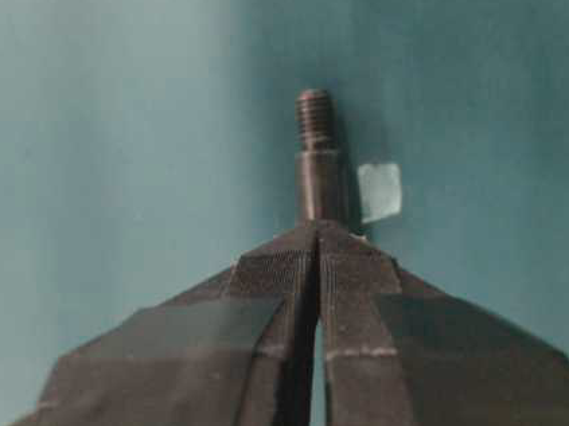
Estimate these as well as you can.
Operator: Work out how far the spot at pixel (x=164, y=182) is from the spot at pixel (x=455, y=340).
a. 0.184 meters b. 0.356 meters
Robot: a
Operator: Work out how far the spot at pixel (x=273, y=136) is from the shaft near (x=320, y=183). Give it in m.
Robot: 0.024 meters
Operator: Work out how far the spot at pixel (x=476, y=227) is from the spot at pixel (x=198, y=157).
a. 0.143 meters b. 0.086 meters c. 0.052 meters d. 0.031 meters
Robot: b
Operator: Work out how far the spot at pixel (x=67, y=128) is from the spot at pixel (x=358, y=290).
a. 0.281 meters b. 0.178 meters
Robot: b
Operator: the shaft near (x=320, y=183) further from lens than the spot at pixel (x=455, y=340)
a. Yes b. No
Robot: a
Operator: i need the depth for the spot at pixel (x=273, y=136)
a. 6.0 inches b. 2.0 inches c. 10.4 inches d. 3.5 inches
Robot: c
